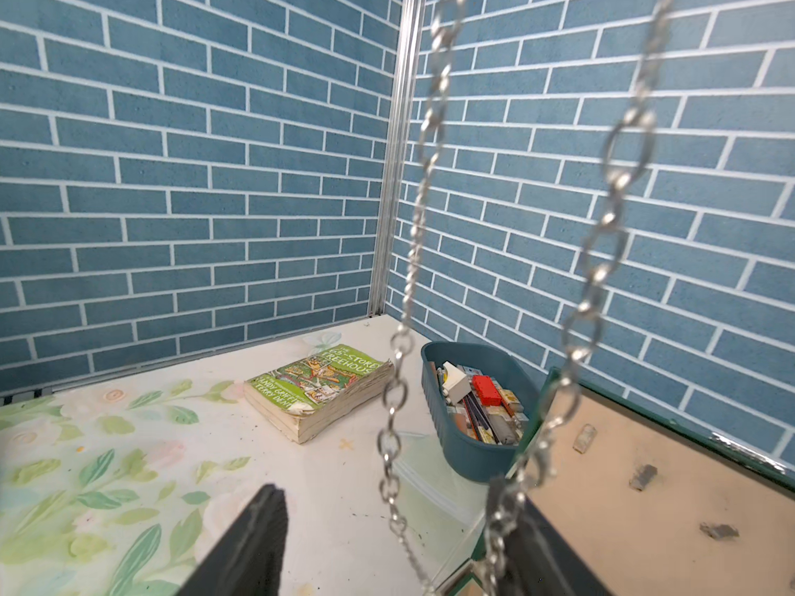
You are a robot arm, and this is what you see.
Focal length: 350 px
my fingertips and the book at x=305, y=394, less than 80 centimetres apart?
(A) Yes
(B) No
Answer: A
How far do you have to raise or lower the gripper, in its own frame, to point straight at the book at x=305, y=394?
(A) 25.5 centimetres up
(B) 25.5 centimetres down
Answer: B
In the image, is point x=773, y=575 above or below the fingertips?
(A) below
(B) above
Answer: A
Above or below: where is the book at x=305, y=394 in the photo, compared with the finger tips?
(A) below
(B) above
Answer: B
